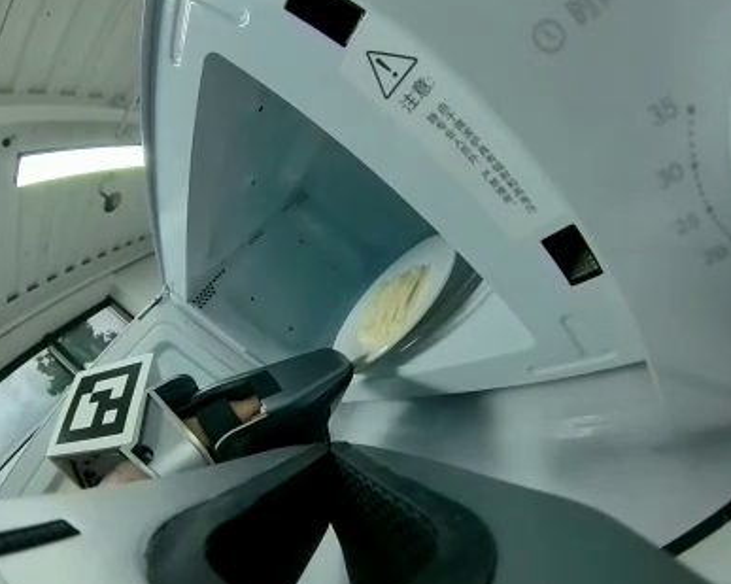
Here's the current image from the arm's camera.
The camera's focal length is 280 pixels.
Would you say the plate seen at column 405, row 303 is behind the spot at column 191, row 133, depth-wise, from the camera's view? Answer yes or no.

yes

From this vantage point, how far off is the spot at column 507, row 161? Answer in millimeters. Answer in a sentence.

From where the picture was taken, the spot at column 507, row 161 is about 73mm away.

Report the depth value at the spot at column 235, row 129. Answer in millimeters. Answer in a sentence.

From the lens, the spot at column 235, row 129 is about 138mm away.

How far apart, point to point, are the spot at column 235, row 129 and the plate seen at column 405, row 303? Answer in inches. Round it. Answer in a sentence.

distance from the spot at column 235, row 129 to the plate seen at column 405, row 303 is roughly 7in

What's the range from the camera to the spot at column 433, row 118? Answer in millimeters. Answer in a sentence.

The camera sees the spot at column 433, row 118 at a depth of 73mm.

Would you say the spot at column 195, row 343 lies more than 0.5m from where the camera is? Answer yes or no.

no

